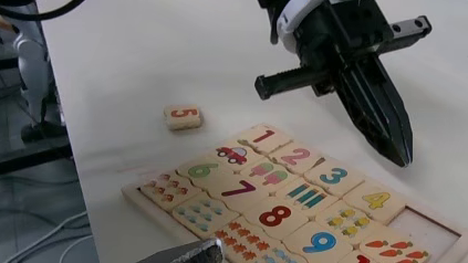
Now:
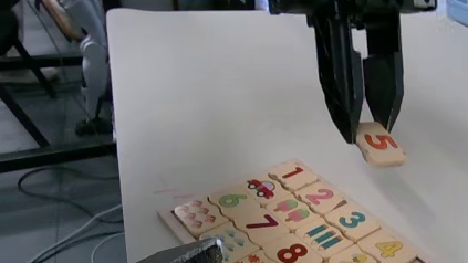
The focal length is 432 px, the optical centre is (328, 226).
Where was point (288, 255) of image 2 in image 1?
[271, 218]
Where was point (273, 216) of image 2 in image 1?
[249, 181]
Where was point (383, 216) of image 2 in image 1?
[365, 169]
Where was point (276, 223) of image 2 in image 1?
[253, 188]
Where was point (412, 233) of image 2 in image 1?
[397, 184]
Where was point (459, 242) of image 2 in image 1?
[446, 187]
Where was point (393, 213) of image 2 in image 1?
[374, 166]
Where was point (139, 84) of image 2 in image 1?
[84, 64]
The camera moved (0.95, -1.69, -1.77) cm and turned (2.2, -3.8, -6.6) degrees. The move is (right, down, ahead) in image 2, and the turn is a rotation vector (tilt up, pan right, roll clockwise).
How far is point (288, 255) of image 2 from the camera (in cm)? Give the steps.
Same point in image 1: (271, 218)
Lens distortion: small
With the camera's turn undone = (271, 218) rotated by (-2.2, 3.8, 6.6) degrees = (300, 230)
Shift in y = 230 − 255 = -25 px
Pixels from centre = 230 − 226 = 4 px
Depth = (focal length × move down − pixels from centre × move ahead) / shift = (432 × (-1.69) − 4 × (-1.77)) / (-25) = (-730.08 − (-7.08)) / (-25) = -723 / (-25) = 28.9 cm
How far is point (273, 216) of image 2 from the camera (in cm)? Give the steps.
Same point in image 1: (249, 181)
Lens distortion: small
With the camera's turn undone = (249, 181) rotated by (-2.2, 3.8, 6.6) degrees = (283, 191)
Shift in y = 191 − 216 = -25 px
Pixels from centre = 191 − 226 = -35 px
Depth = (focal length × move down − pixels from centre × move ahead) / shift = (432 × (-1.69) − (-35) × (-1.77)) / (-25) = (-730.08 − 61.95) / (-25) = -792.03 / (-25) = 31.7 cm
